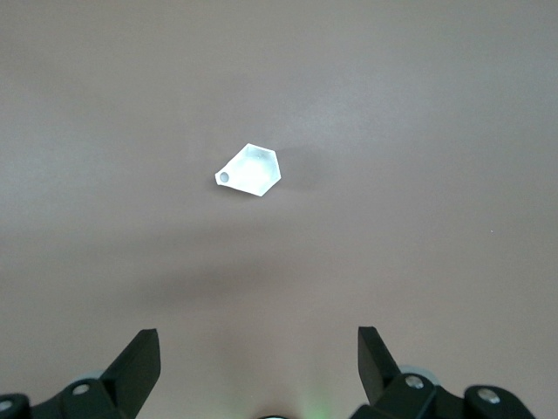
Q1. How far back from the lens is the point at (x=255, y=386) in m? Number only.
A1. 0.719

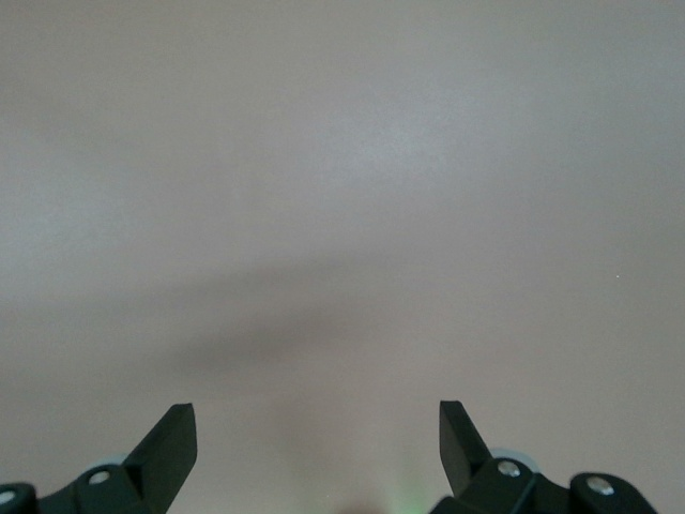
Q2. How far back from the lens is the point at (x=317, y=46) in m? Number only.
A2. 0.598

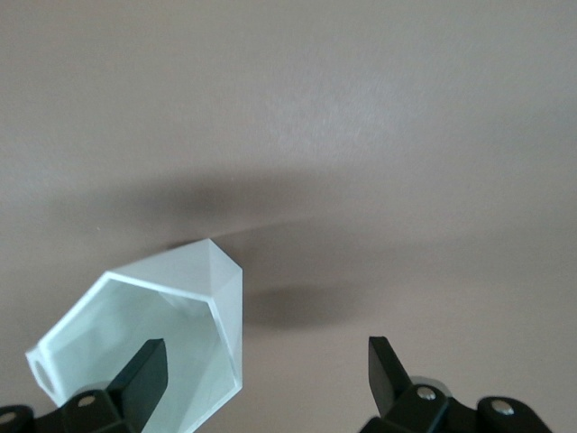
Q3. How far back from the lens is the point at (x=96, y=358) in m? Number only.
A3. 0.178

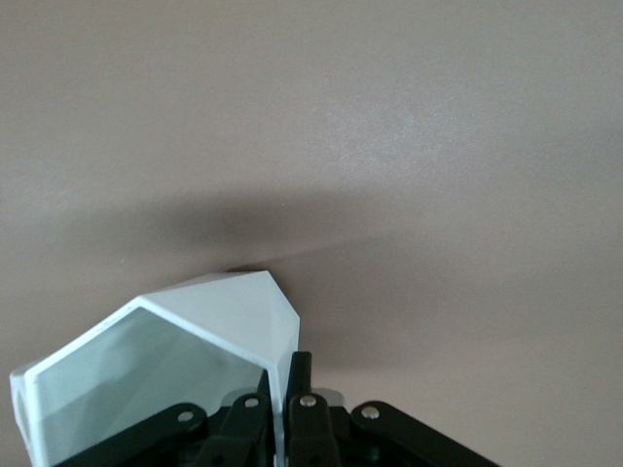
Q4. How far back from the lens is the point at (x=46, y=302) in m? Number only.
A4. 0.226

